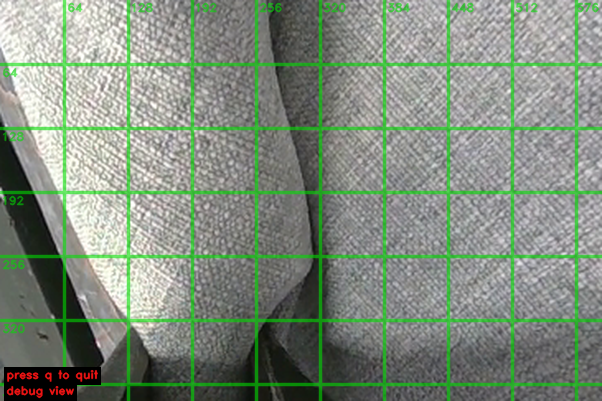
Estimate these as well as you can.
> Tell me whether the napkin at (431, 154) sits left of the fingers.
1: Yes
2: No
2
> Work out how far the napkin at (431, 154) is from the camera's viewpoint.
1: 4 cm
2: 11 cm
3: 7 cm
2
